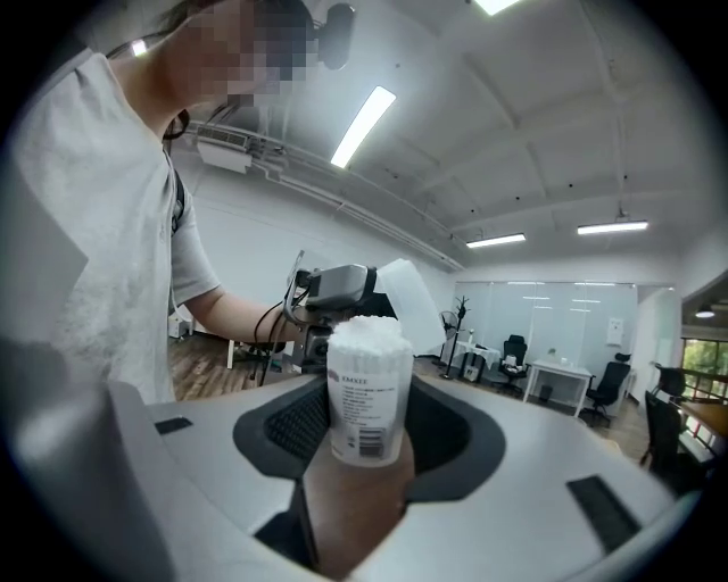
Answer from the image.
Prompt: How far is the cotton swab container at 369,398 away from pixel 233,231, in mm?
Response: 3284

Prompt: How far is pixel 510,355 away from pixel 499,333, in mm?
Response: 569

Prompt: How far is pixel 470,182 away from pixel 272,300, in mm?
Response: 4089

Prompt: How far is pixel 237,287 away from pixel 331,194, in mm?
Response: 2111

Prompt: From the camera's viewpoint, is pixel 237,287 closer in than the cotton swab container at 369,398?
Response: No

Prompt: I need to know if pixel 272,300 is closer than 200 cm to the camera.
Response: No

